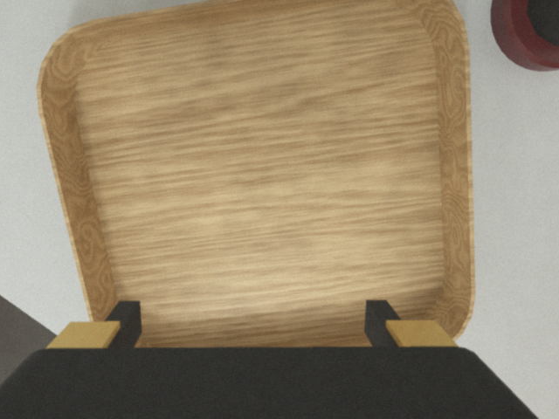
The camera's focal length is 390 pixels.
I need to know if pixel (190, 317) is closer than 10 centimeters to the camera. No
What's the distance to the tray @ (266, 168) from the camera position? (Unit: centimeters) 31.3 centimeters
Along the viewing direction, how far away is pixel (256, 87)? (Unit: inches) 11.8 inches
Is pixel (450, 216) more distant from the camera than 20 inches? No
